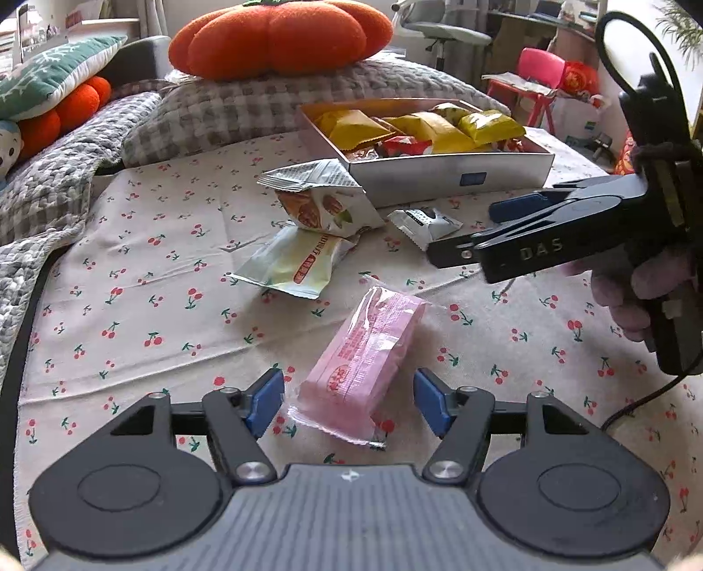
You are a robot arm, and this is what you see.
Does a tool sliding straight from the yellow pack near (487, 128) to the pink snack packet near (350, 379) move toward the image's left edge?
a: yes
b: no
a: yes

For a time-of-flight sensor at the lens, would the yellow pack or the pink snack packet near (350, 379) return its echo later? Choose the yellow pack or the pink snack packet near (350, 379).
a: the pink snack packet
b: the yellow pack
b: the yellow pack

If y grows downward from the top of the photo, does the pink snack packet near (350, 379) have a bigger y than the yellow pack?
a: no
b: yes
b: yes

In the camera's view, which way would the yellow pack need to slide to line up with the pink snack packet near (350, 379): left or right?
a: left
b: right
a: left

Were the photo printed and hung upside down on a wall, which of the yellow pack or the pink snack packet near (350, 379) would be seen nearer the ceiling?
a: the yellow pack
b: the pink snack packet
b: the pink snack packet

